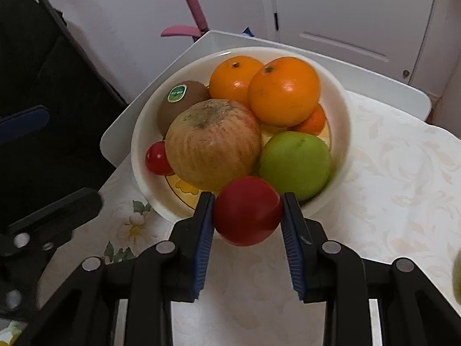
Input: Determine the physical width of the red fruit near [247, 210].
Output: 33 mm
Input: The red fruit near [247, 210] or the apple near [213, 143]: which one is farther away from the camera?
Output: the apple
